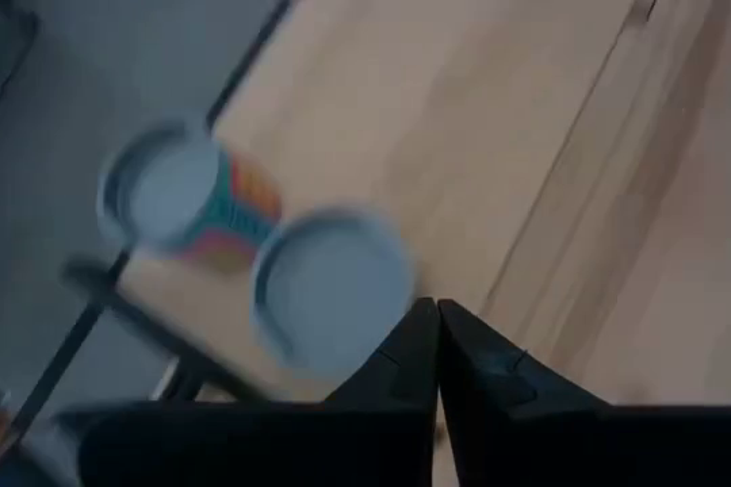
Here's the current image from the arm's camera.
the can @ x=188, y=200 observed depth:
191 mm
the can @ x=188, y=200_width:
58 mm
